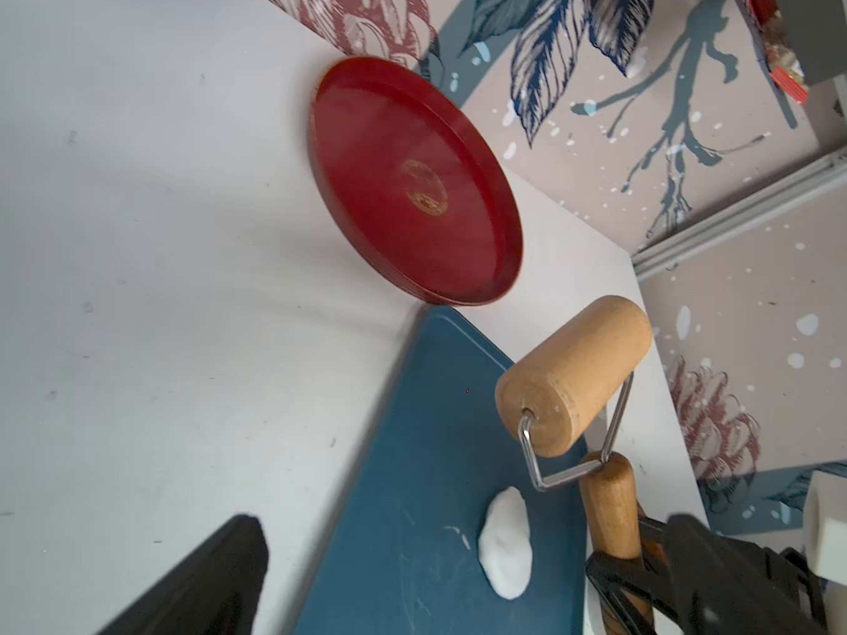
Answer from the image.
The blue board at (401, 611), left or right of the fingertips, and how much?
4.5 centimetres to the left
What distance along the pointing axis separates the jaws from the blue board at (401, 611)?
10.4 centimetres
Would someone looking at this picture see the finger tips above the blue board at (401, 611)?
yes
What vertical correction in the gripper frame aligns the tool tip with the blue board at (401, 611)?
22.8 centimetres down
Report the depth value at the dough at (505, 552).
35.5 centimetres
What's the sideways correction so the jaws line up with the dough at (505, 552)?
3.2 centimetres to the right
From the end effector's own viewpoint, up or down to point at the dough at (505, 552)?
down
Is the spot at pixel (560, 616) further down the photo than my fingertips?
yes
